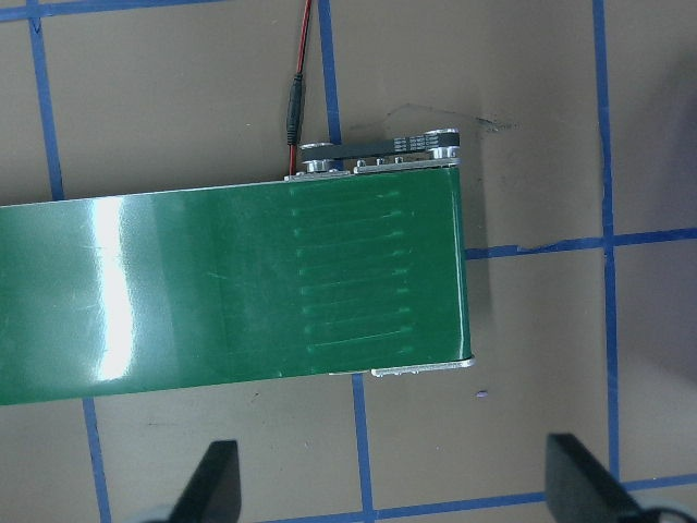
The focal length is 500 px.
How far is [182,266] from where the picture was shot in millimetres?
383

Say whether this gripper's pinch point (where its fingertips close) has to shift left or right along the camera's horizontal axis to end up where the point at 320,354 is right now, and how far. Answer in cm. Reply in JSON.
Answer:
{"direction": "left", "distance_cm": 3.7}

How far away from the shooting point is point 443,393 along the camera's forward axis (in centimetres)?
46.6

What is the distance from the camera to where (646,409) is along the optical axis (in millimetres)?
475

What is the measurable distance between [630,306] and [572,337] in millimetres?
60

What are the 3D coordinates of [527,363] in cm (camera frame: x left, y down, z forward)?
(-16.0, 9.7, 46.6)

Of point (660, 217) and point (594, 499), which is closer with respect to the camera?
point (594, 499)

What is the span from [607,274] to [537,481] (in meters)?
0.21

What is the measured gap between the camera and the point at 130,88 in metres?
0.43

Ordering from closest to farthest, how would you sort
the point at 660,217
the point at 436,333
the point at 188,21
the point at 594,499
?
the point at 594,499
the point at 436,333
the point at 188,21
the point at 660,217

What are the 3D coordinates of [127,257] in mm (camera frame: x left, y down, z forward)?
(172, 0, 381)

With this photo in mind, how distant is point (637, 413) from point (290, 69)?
44.9 cm

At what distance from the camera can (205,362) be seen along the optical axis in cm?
38.9

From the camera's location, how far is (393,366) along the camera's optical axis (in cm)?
39.2

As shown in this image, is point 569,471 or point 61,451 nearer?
point 569,471

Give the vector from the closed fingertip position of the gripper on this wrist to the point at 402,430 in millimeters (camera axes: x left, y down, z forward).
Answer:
(-33, 100, 308)

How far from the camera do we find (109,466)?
1.514 feet

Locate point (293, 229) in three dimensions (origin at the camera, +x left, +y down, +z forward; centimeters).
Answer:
(4.7, -2.2, 38.3)

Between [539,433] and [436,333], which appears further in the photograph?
[539,433]

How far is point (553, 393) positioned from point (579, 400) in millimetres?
26

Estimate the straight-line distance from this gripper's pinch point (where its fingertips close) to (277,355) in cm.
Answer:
24.2

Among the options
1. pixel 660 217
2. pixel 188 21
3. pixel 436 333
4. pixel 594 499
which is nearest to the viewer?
pixel 594 499

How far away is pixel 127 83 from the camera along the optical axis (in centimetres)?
42.5

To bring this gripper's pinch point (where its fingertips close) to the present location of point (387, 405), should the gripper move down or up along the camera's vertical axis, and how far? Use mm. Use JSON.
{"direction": "down", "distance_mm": 76}

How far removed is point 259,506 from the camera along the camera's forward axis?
0.47m

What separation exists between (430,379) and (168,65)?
0.36 metres

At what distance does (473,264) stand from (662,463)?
0.894 feet
